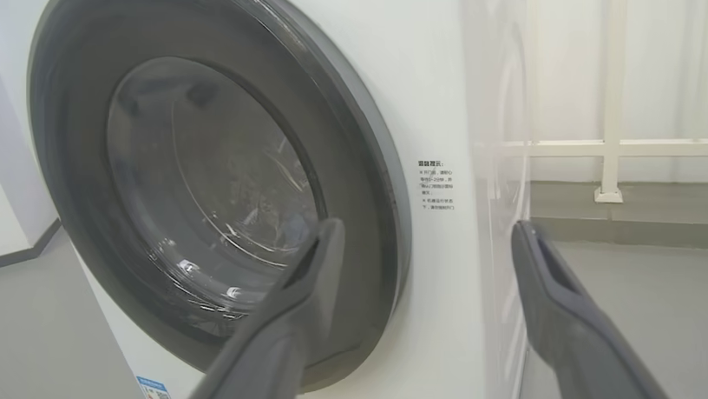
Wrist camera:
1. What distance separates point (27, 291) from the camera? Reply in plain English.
It's roughly 136.9 cm from the lens.
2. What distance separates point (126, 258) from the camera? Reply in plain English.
It's roughly 56.3 cm from the lens.
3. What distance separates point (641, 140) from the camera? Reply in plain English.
It's roughly 92.5 cm from the lens.
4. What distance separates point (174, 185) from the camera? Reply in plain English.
It's roughly 57.7 cm from the lens.
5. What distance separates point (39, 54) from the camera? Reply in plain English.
It's roughly 46.2 cm from the lens.
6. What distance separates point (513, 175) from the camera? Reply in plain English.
It's roughly 51.2 cm from the lens.
